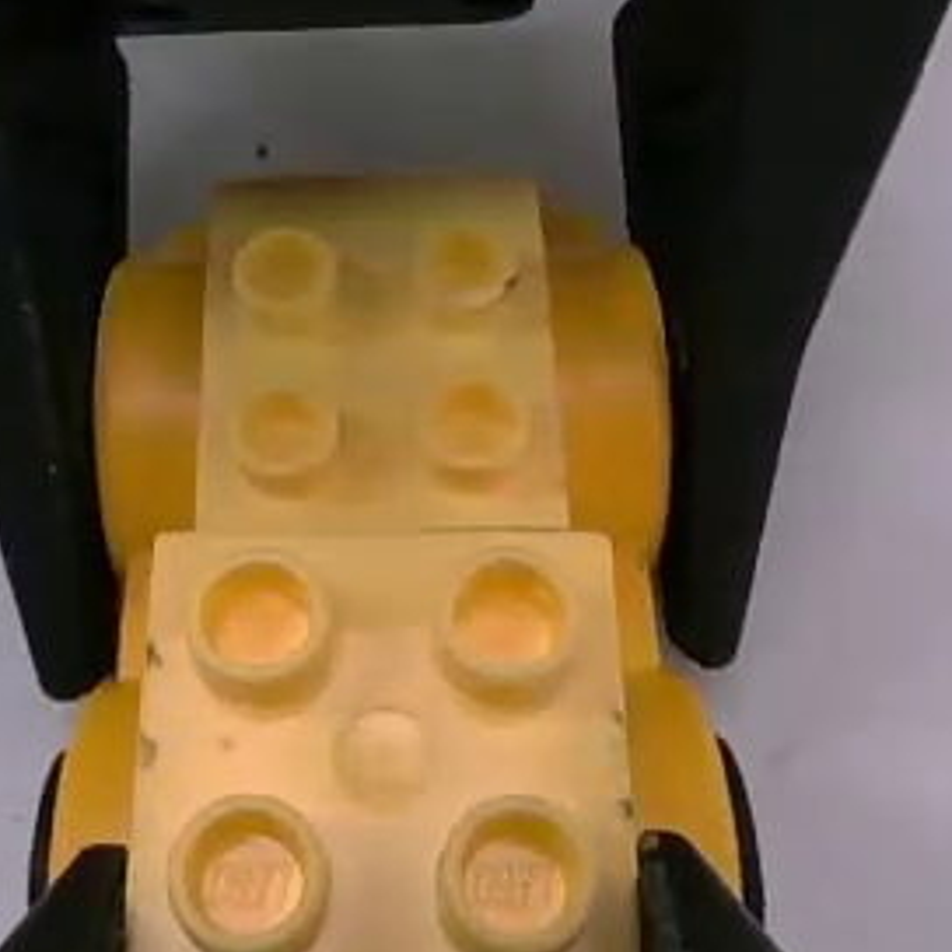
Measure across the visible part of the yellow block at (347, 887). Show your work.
Actual size ≈ 3.1 cm
Edges: (131, 887), (631, 887)
Apparent size = 631 - 131 = 500 px
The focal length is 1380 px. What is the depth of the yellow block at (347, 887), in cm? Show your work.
Depth = focal length × actual size / apparent size = 1380 × 3.1 / 500 = 8.6 cm
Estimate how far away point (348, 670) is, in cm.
9.0
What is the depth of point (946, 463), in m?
0.160
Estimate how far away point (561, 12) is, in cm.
19.7
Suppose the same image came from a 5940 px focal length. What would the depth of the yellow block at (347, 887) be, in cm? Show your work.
Depth = focal length × actual size / apparent size = 5940 × 3.1 / 500 = 36.8 cm
